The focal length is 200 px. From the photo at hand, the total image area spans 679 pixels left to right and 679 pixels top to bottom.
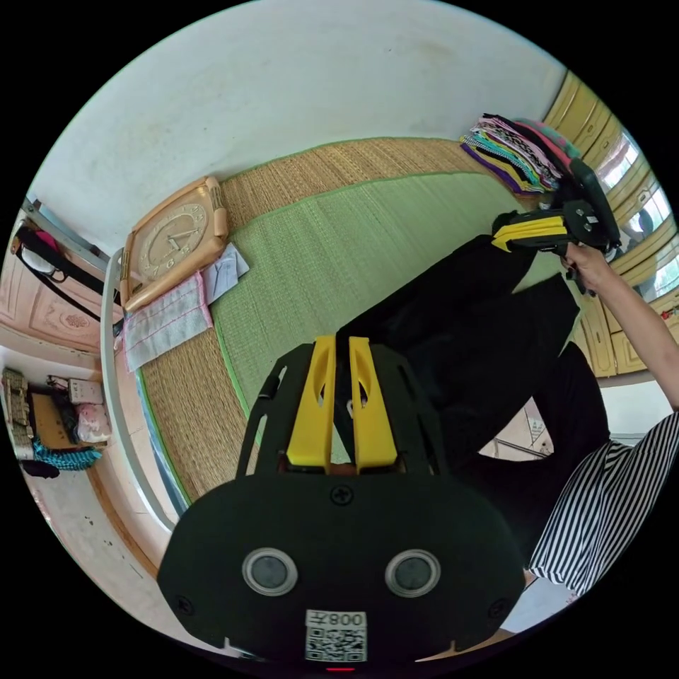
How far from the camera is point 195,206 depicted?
1.382 feet

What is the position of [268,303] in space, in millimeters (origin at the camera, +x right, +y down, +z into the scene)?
(-166, -95, 417)

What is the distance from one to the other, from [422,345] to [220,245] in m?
0.514

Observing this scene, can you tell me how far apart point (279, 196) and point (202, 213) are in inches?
9.23

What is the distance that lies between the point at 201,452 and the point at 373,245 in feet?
2.113

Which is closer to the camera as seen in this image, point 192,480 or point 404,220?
point 192,480

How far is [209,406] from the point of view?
0.376 m

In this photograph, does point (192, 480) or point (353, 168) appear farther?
point (353, 168)

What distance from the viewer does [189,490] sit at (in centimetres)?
32.8

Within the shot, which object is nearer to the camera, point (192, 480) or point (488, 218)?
point (192, 480)

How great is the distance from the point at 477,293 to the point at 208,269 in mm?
689

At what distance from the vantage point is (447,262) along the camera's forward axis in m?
0.435

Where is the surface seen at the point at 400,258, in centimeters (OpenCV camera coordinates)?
(14.0, -21.3, 44.8)

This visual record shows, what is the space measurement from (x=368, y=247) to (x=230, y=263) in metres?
0.344

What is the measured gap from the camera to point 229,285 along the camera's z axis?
41.1 centimetres

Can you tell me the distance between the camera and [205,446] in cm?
35.8

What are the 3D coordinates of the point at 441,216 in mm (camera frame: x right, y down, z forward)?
(296, -390, 481)

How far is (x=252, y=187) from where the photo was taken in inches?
18.70

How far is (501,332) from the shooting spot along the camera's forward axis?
0.408m

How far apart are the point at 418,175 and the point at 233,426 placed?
92.6 centimetres

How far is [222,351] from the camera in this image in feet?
1.298
